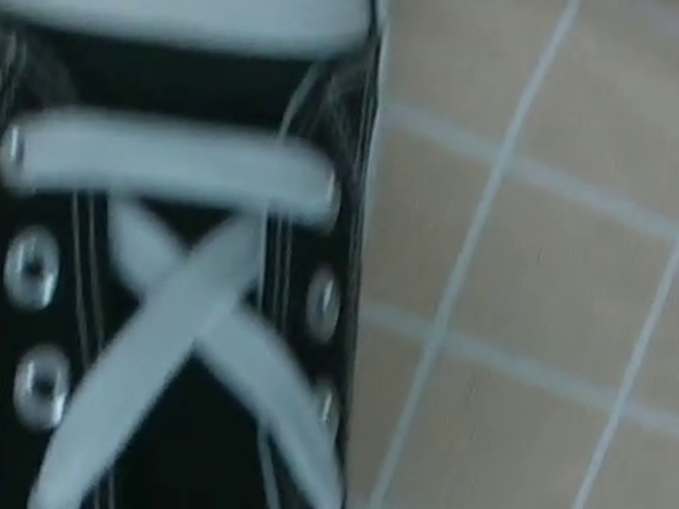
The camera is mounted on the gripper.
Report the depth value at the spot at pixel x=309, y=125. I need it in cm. Around 23.6 centimeters
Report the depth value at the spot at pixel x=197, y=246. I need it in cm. Around 22.5 centimeters
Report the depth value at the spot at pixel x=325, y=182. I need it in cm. Around 23.6 centimeters
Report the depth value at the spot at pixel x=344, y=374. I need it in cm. Around 24.3 centimeters
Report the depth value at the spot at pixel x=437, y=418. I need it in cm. Around 30.9 centimeters
